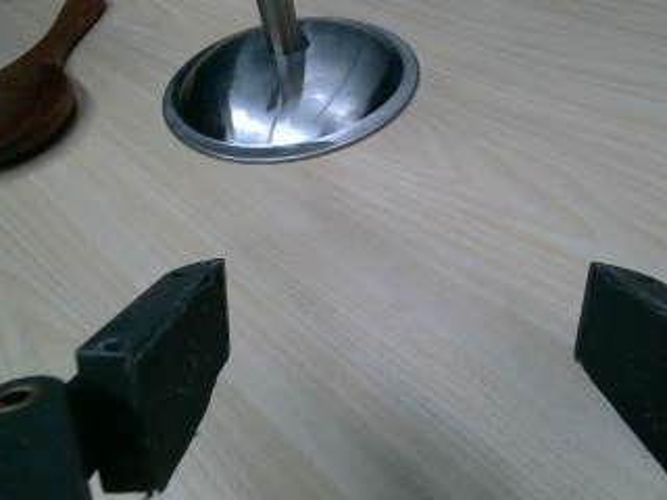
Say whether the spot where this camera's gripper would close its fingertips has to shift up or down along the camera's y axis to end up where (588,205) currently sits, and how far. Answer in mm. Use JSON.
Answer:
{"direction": "up", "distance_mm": 25}

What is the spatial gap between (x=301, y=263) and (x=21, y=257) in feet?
0.412

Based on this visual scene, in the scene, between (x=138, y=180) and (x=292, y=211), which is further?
(x=138, y=180)

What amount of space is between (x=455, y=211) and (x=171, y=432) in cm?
15.0

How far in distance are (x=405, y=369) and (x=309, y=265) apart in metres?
0.057

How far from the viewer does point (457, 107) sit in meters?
0.235

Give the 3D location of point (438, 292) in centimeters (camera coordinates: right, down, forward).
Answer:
(3.9, 1.6, 16.7)

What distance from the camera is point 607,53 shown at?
25.1cm

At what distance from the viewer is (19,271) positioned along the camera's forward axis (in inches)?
7.84

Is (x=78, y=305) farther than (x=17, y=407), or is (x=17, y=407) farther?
(x=78, y=305)

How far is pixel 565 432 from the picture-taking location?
0.430ft

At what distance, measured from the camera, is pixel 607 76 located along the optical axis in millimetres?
237

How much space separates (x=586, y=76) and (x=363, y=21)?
0.485 feet

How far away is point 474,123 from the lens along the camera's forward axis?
8.86 inches

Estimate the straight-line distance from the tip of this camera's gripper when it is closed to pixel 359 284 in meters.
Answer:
0.063

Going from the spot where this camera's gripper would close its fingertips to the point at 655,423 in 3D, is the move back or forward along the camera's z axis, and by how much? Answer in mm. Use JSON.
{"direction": "back", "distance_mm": 43}

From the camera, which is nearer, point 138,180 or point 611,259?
point 611,259

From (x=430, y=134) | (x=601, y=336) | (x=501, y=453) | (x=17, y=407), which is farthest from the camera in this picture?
(x=430, y=134)

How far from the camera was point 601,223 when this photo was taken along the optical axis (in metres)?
0.177

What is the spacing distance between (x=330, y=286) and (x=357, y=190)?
2.07 inches

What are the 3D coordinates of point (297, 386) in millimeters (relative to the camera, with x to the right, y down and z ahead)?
(-12, 45, 152)

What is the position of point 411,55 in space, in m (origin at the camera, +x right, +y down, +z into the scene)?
(0.046, -0.115, 0.264)

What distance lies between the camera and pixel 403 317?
16.3 cm

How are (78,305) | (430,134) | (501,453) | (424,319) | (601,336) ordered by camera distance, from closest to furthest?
(601,336) < (501,453) < (424,319) < (78,305) < (430,134)

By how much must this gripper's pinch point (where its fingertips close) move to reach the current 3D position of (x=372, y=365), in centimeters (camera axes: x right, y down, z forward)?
(-0.2, 3.3, 4.1)

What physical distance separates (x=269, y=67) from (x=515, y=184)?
15.3cm

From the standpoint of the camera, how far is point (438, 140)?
22.0 cm
